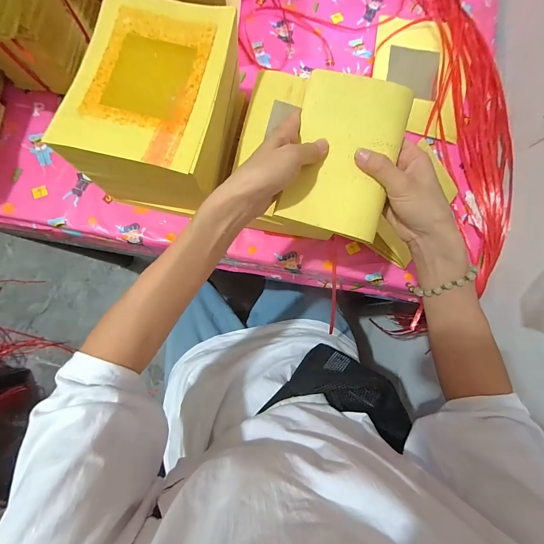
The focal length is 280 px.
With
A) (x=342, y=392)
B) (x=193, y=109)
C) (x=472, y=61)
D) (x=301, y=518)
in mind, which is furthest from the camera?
(x=472, y=61)

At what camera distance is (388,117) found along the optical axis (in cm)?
27.8

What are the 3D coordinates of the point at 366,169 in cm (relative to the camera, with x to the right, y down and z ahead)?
(9.4, -10.2, 27.6)

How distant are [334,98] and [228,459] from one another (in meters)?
0.380

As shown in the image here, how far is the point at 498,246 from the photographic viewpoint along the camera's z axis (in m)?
0.430

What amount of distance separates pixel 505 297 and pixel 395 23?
51.8cm

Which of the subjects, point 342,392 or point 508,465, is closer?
point 508,465

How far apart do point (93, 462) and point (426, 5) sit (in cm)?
82.0

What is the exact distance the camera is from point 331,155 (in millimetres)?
290

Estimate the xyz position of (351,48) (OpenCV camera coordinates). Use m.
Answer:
(0.145, -0.407, 0.504)

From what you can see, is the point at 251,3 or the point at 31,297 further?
the point at 31,297

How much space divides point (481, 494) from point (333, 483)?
139 mm

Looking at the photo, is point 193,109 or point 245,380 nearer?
point 193,109

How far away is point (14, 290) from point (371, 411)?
4.514 feet

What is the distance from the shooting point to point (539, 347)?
350 mm

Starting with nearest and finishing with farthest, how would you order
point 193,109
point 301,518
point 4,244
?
1. point 301,518
2. point 193,109
3. point 4,244

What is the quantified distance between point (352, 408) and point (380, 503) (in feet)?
0.648

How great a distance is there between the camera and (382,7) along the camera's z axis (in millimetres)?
520

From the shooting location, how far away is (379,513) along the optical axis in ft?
0.717

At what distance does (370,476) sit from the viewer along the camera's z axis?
0.244 m

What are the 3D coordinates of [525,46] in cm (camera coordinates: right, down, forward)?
(42.7, -37.9, 46.7)

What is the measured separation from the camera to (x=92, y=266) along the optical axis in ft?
3.633

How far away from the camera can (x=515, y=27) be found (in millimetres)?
495
